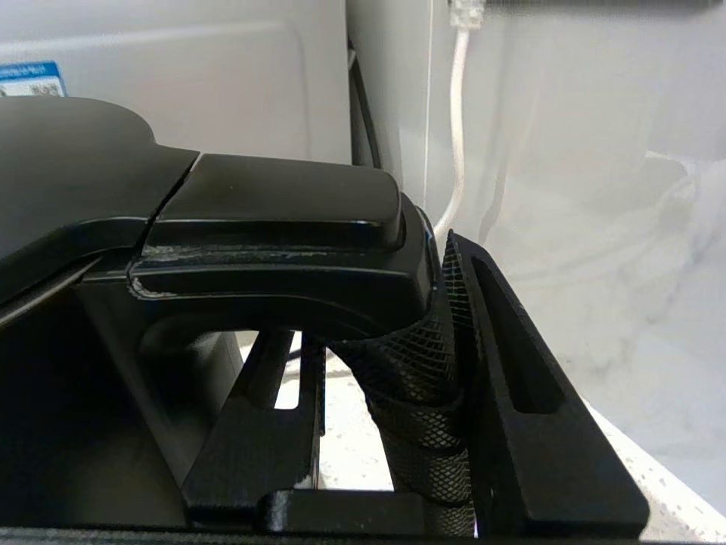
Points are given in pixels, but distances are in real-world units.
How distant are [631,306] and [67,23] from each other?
1.267 feet

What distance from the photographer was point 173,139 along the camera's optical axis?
0.375 m

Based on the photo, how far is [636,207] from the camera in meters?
0.245

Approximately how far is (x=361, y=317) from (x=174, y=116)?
0.344 metres

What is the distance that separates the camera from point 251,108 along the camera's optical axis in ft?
1.314

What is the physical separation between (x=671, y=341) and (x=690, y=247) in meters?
0.051

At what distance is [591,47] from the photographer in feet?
0.802

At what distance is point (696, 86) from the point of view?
204 millimetres

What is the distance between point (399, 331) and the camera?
8.7 cm

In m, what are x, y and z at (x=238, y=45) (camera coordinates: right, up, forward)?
(-0.096, 0.176, 0.378)

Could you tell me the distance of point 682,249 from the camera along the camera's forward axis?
0.748ft

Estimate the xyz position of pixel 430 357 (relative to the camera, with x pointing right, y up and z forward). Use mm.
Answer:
(13, -16, 91)

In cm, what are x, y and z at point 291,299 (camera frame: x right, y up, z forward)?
(-1.2, -0.5, 8.3)

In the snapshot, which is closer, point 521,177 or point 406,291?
point 406,291

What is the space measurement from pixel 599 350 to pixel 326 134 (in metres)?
0.287

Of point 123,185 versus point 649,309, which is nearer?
point 123,185

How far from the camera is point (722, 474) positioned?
23.8cm

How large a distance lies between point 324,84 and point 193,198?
371 mm

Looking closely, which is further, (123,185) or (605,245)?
(605,245)

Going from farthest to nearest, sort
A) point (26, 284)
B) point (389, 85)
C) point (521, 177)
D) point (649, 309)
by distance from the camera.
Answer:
point (389, 85) > point (521, 177) > point (649, 309) > point (26, 284)

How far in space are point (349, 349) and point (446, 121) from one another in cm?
32.3

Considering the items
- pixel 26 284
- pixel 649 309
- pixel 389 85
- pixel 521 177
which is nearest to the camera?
pixel 26 284

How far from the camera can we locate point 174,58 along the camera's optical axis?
0.356 meters
